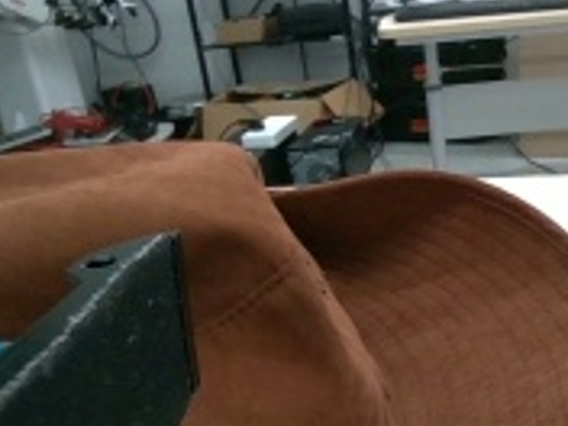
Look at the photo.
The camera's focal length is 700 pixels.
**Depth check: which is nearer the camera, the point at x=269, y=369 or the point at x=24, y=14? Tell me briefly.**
The point at x=269, y=369 is closer to the camera.

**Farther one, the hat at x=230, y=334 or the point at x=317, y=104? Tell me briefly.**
The point at x=317, y=104 is more distant.

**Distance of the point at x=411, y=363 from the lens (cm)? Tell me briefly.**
Around 25 centimetres.

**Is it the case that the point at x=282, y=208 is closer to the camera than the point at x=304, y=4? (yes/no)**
Yes

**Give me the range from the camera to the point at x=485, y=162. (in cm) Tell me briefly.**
It's 268 centimetres away.

